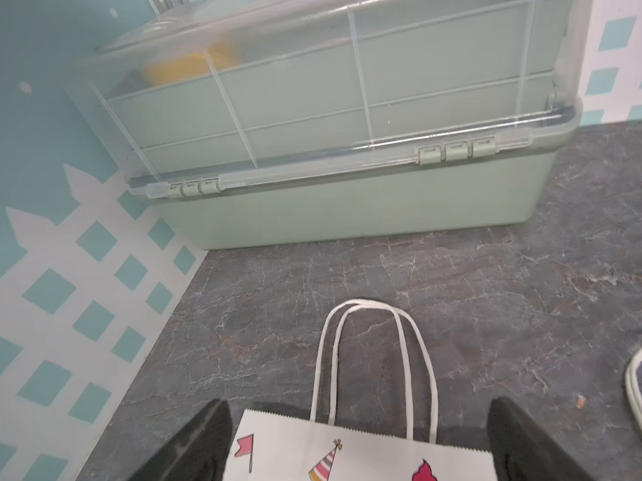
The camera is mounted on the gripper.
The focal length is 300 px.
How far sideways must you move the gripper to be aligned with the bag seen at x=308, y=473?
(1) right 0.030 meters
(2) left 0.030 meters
2
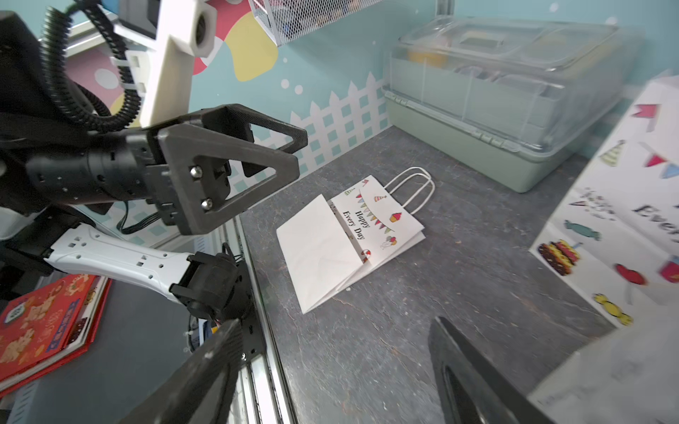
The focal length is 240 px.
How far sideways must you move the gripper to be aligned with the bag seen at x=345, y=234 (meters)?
Right 0.018 meters
